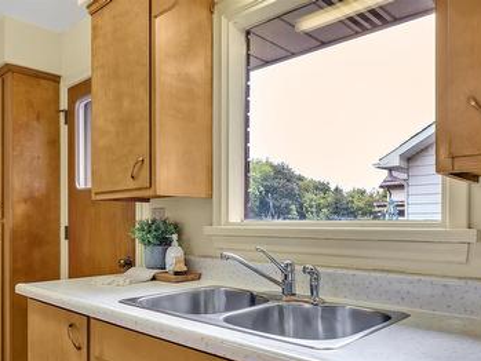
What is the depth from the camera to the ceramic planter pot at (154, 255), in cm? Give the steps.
Opposite edges: (143, 246), (169, 246)
Physical size across the view ≈ 12.8 cm
Size in pixels = 169 - 143 = 26 px
Focal length ≈ 410 px
Distance = focal length × physical size / size in pixels = 410 × 12.8 / 26 = 201.8 cm
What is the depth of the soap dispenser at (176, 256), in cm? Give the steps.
Opposite edges: (173, 234), (180, 273)
Physical size across the view ≈ 18.3 cm
Size in pixels = √((180 - 173)² + (273 - 234)²) = 40 px
Distance = focal length × physical size / size in pixels = 410 × 18.3 / 40 = 187.6 cm
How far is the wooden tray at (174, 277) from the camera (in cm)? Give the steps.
Opposite edges: (153, 277), (200, 277)
Physical size across the view ≈ 21.7 cm
Size in pixels = 200 - 153 = 47 px
Distance = focal length × physical size / size in pixels = 410 × 21.7 / 47 = 189.3 cm
